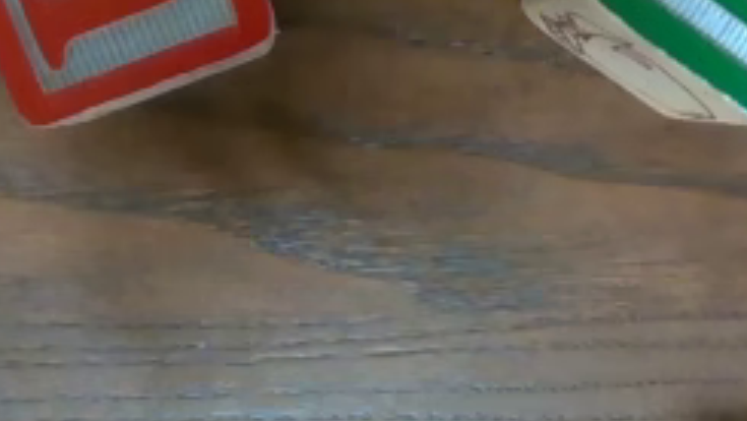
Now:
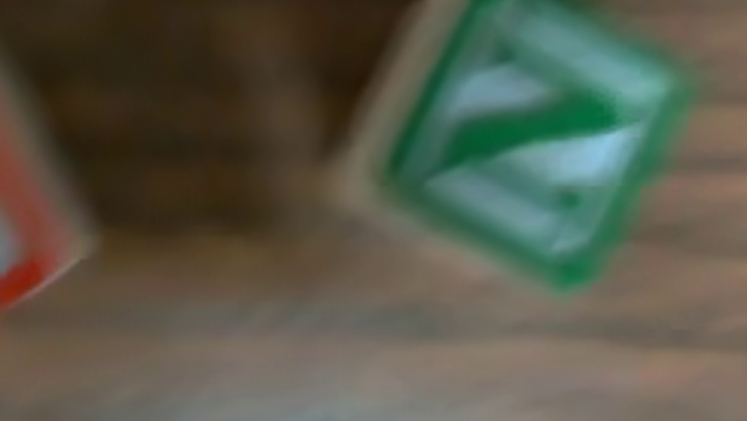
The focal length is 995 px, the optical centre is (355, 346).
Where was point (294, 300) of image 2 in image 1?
[466, 123]
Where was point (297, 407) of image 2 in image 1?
[454, 232]
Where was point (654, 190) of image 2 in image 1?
out of view
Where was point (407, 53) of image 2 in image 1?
out of view
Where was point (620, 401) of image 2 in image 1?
out of view
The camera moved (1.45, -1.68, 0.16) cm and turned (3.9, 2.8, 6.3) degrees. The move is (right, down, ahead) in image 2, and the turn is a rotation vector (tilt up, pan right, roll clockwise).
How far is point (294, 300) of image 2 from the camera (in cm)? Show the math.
Same point in image 1: (466, 123)
Lens distortion: small
Corrected for the turn = (466, 123) rotated by (-3.9, -2.8, -6.3) degrees = (395, 186)
Shift in y = 186 - 300 = -114 px
Pixels from centre = 186 - 346 = -160 px
Depth = (focal length * move down - pixels from centre * move ahead) / shift = (995 * (-1.68) - (-160) * 0.16) / (-114) = (-1671.6 - (-25.6)) / (-114) = -1646 / (-114) = 14.4 cm
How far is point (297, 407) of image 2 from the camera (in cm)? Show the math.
Same point in image 1: (454, 232)
Lens distortion: small
Corrected for the turn = (454, 232) rotated by (-3.9, -2.8, -6.3) degrees = (395, 293)
Shift in y = 293 - 407 = -114 px
Pixels from centre = 293 - 346 = -53 px
Depth = (focal length * move down - pixels from centre * move ahead) / shift = (995 * (-1.68) - (-53) * 0.16) / (-114) = (-1671.6 - (-8.48)) / (-114) = -1663.12 / (-114) = 14.6 cm
